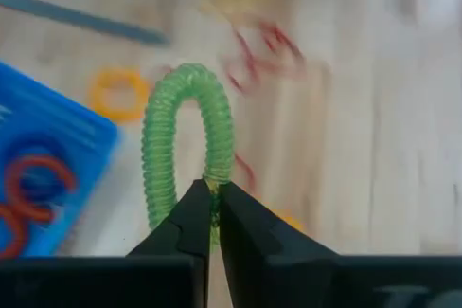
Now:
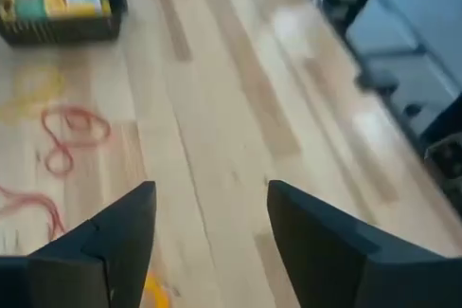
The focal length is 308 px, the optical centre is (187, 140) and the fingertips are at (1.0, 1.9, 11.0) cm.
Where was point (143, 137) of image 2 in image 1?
[333, 87]
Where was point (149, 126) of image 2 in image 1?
[343, 77]
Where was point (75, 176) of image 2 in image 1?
[255, 97]
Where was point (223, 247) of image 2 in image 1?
[383, 236]
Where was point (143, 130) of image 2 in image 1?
[335, 79]
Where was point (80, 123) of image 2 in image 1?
[275, 43]
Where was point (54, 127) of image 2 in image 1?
[248, 36]
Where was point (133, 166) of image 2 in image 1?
[315, 112]
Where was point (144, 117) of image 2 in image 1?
[340, 64]
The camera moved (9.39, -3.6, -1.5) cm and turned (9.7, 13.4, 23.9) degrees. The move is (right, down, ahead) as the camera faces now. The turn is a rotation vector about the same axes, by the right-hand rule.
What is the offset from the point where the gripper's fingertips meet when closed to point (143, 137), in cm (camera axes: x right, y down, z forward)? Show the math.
In image 1: (333, 87)
Lens distortion: small
Corrected for the turn = (333, 87) rotated by (-9.7, -13.4, -23.9) degrees = (232, 105)
Parallax in x = 232 − 143 = 89 px
Pixels from centre = 232 − 187 = 45 px
Depth = (focal length × move right − pixels from centre × move ahead) / parallax = (308 × 9.39 − 45 × (-1.5)) / 89 = (2892.12 − (-67.5)) / 89 = 2959.62 / 89 = 33.3 cm
Right of the camera = (x − centre x) × depth / focal length = (143 − 187) × 33.3 / 308 = -4.8 cm
Down from the camera = (y − centre y) × depth / focal length = (137 − 140) × 33.3 / 308 = -0.3 cm
From the fingertips = (right, down, depth) − fingertips = (-4.8, -0.3, 33.3) − (1.0, 1.9, 11.0) = (-5.8, -2.2, 22.3) cm
Between the fingers? no
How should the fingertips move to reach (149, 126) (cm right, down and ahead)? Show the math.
In image 1: (343, 77)
Lens distortion: small
Corrected for the turn = (343, 77) rotated by (-9.7, -13.4, -23.9) degrees = (235, 94)
Parallax in x = 235 − 149 = 86 px
Pixels from centre = 235 − 187 = 48 px
Depth = (focal length × move right − pixels from centre × move ahead) / parallax = (308 × 9.39 − 48 × (-1.5)) / 86 = (2892.12 − (-72)) / 86 = 2964.12 / 86 = 34.5 cm
Right of the camera = (x − centre x) × depth / focal length = (149 − 187) × 34.5 / 308 = -4.3 cm
Down from the camera = (y − centre y) × depth / focal length = (126 − 140) × 34.5 / 308 = -1.6 cm
From the fingertips = (right, down, depth) − fingertips = (-4.3, -1.6, 34.5) − (1.0, 1.9, 11.0) = (-5.3, -3.5, 23.5) cm
Between the fingers? no
